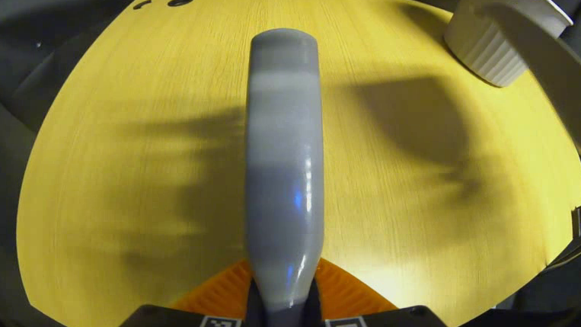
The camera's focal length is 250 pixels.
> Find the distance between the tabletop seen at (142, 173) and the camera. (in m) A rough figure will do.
Close to 0.22m.
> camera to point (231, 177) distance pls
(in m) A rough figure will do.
I'd say 0.23m.
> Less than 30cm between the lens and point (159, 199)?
yes
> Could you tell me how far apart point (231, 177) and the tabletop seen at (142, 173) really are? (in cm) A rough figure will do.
About 10cm, straight-line.
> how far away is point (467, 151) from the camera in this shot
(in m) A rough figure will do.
It's 0.26m away.
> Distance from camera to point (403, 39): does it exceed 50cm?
no
